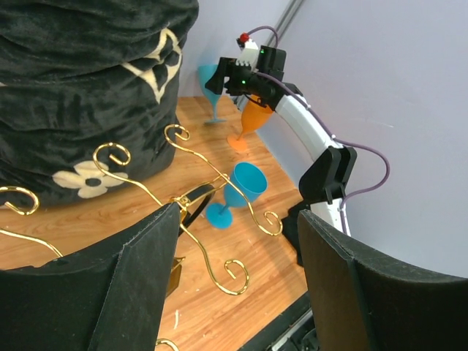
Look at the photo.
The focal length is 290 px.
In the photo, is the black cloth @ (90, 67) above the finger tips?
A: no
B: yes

B: yes

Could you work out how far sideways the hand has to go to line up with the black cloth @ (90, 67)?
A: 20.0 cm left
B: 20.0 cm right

A: 20.0 cm left

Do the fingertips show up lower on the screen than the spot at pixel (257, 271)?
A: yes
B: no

B: no

